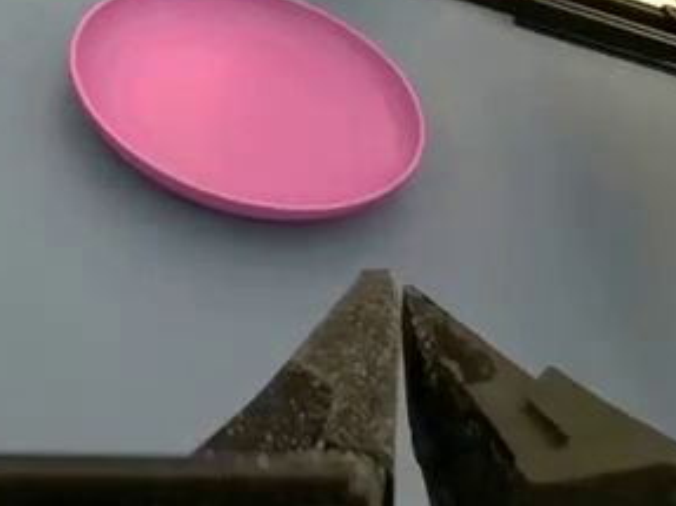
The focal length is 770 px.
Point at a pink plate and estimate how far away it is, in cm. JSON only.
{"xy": [243, 95], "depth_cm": 43.1}
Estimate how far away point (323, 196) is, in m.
0.386
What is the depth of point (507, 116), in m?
0.513
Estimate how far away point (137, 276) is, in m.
0.321
